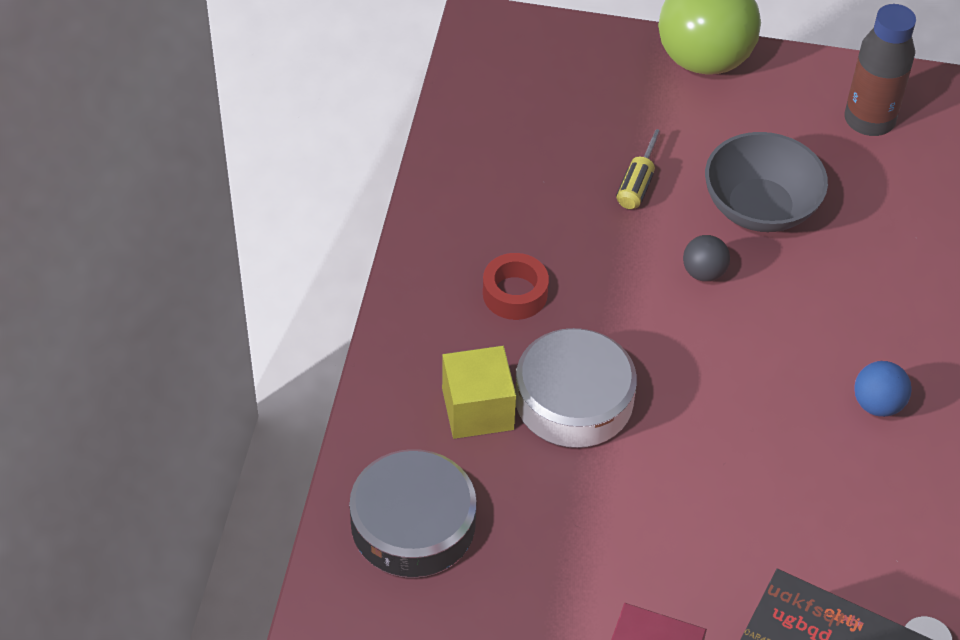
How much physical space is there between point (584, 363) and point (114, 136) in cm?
42.5

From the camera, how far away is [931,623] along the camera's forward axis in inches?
49.82

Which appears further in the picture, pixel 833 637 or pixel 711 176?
pixel 711 176

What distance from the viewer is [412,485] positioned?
1299 mm

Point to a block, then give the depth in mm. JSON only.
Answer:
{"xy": [478, 392], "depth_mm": 1335}

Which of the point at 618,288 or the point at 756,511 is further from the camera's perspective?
the point at 618,288

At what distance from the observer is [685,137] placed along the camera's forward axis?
1545 millimetres

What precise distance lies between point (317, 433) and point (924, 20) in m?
1.061

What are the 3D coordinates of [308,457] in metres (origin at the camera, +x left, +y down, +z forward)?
(0.196, 0.157, 2.206)

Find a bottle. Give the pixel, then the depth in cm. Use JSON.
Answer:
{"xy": [882, 72], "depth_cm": 149.4}

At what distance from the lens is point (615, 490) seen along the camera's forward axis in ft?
4.400

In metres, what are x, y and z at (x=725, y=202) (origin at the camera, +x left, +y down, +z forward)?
(-0.190, -0.091, 1.494)

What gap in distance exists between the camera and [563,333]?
137.9 cm

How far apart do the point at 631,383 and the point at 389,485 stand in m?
0.189

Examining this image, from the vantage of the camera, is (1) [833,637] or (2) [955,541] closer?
(1) [833,637]

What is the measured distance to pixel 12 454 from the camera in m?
1.386

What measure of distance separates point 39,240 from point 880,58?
648 mm

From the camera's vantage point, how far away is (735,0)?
1.536 metres

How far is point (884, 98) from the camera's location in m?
1.515
